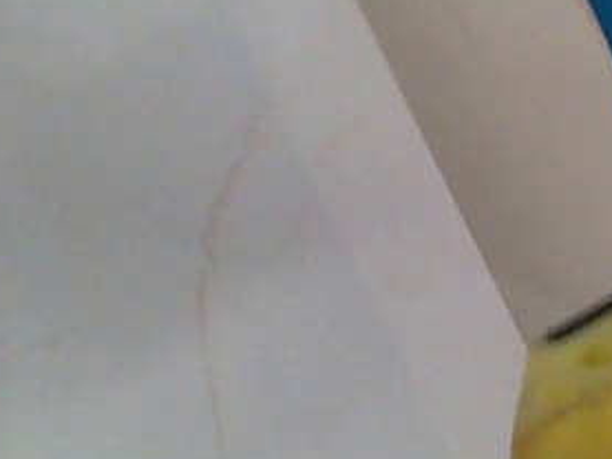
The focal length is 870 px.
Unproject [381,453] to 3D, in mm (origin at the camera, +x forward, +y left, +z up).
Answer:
(368, -32, -96)

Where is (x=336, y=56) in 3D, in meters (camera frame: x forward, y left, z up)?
(0.509, -0.019, 0.099)

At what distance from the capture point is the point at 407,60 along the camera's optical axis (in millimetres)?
628

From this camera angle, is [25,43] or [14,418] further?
[25,43]

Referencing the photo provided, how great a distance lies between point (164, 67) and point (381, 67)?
22.5 centimetres

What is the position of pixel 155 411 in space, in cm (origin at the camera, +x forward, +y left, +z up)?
(27.5, 4.5, -5.6)

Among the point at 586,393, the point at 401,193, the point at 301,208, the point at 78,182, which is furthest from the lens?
the point at 401,193

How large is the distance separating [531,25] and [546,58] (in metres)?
0.025

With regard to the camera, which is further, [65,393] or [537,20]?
[537,20]

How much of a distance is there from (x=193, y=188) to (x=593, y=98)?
344 millimetres

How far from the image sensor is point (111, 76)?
13.02 inches

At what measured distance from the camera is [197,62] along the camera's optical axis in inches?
15.03

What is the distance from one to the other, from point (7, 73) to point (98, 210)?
0.161 feet

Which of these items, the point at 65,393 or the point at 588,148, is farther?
the point at 588,148

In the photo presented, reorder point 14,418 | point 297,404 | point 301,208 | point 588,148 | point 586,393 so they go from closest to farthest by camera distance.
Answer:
point 586,393 → point 14,418 → point 297,404 → point 301,208 → point 588,148

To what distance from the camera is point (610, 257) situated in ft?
1.936

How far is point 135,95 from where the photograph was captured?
33.8cm

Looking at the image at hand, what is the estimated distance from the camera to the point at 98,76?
32.5 cm

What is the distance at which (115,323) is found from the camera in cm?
27.9

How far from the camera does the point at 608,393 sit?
0.121 metres

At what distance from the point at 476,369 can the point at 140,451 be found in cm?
26.4

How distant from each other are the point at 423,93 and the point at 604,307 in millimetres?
489

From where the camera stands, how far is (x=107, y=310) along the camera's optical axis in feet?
0.913
